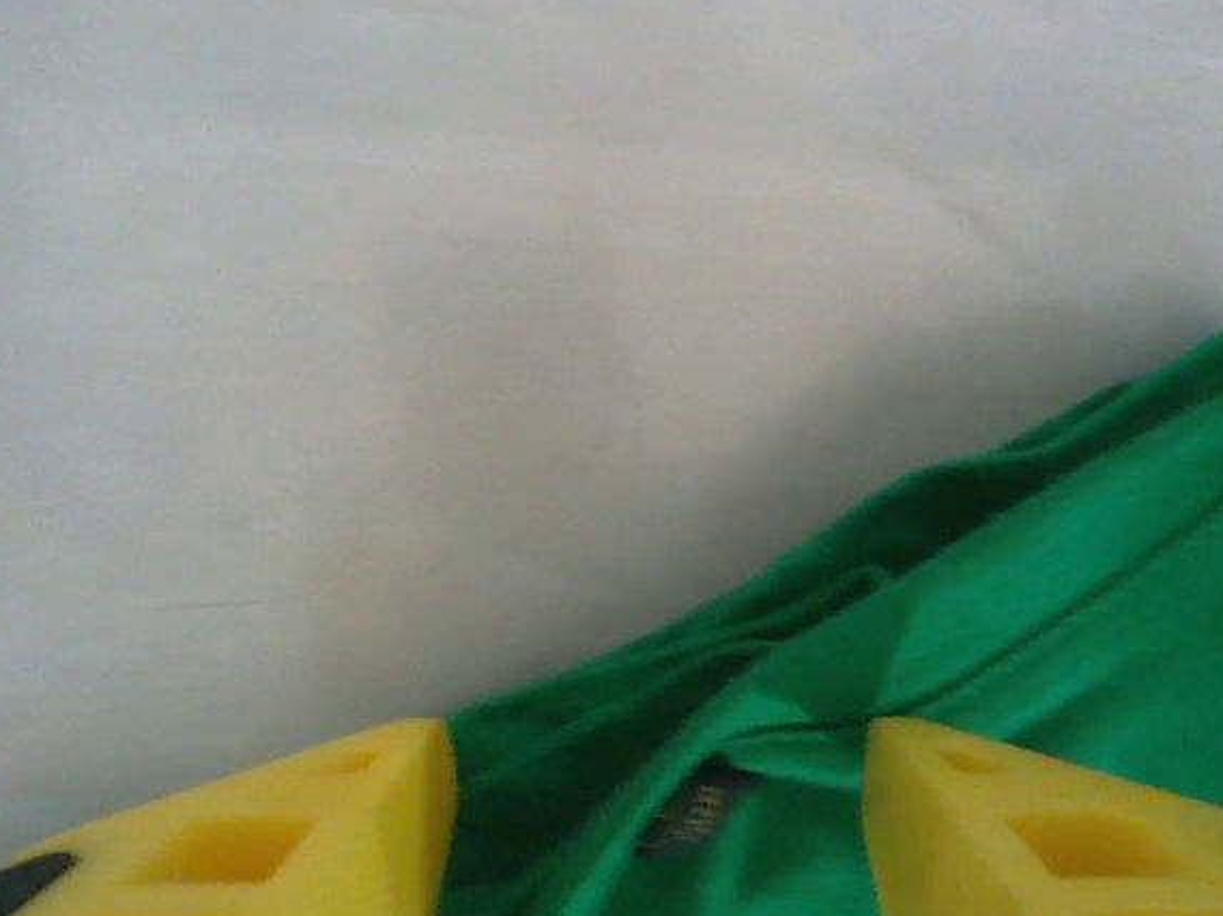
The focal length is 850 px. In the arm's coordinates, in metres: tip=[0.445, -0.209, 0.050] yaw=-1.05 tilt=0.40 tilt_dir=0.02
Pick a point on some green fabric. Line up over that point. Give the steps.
Green fabric: pixel (1110, 592)
Where the gripper would land: (636, 713)
Gap right in the picture ≈ 0.058 m
Gap up in the picture ≈ 0.015 m
Picture right, in the arm's axes = (cos(yaw), sin(yaw)) = (cos(-1.05), sin(-1.05)) = (0.498, -0.867)
Picture up, in the arm's axes = (-sin(yaw), cos(yaw)) = (0.867, 0.498)
Move = gap right × picture right + gap up × picture up = 0.058 × (0.498, -0.867) + 0.015 × (0.867, 0.498) = (0.042, -0.043) m
Target = tip + move = (0.445, -0.209) + (0.042, -0.043) = (0.487, -0.252) m
Distance to move = √(0.042² + (-0.043)²) = 0.060 m
Lined up already (within 0.02 m)? 0.060 ≥ 0.02, so no
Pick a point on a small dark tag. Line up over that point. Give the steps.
Small dark tag: pixel (691, 818)
Where the gripper would land: (636, 713)
Gap right in the picture ≈ 0.006 m
Gap up in the picture ≈ -0.010 m
Picture right, in the arm's axes = (cos(yaw), sin(yaw)) = (cos(-1.05), sin(-1.05)) = (0.498, -0.867)
Picture up, in the arm's axes = (-sin(yaw), cos(yaw)) = (0.867, 0.498)
Move = gap right × picture right + gap up × picture up = 0.006 × (0.498, -0.867) + (-0.010) × (0.867, 0.498) = (-0.006, -0.010) m
Target = tip + move = (0.445, -0.209) + (-0.006, -0.010) = (0.439, -0.219) m
Distance to move = √((-0.006)² + (-0.010)²) = 0.012 m
Lined up already (within 0.02 m)? 0.012 < 0.02, so yes
